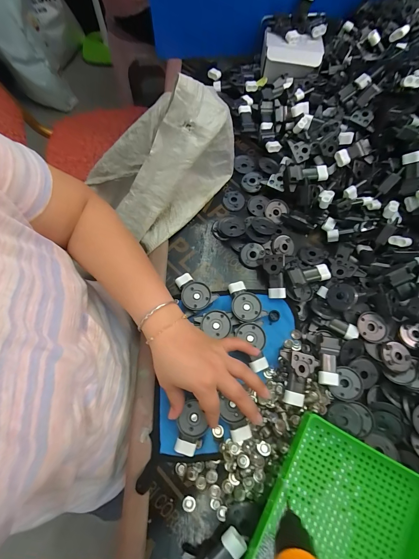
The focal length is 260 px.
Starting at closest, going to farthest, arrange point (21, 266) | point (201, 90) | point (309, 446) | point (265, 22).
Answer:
point (21, 266)
point (309, 446)
point (201, 90)
point (265, 22)

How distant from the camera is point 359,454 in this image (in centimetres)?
30.5

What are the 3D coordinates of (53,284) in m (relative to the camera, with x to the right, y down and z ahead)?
(-0.154, 0.005, 0.256)

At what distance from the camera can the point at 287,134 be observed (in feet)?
1.603

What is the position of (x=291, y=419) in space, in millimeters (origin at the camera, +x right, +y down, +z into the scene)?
(107, 185, 341)

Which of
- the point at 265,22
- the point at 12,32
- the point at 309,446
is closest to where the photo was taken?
the point at 309,446

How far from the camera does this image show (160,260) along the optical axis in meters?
0.422

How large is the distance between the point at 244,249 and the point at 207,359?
20.1 centimetres

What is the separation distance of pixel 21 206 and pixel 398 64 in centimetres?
57.8

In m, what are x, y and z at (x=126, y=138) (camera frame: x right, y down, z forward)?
(-0.188, -0.318, 0.587)

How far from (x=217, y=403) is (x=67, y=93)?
1855 mm

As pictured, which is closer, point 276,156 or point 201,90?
point 201,90

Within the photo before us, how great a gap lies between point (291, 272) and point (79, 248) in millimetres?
296

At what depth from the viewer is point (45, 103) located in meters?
1.415

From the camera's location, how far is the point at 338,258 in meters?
0.407

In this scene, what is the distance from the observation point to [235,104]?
0.531 meters

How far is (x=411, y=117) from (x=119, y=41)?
1165 millimetres

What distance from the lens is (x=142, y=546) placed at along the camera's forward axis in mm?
284

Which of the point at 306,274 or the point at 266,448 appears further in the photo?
the point at 306,274

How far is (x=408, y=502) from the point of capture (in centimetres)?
28.7

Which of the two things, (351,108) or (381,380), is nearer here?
(381,380)

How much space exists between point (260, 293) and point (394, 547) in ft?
1.043

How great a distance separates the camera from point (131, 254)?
1.025ft
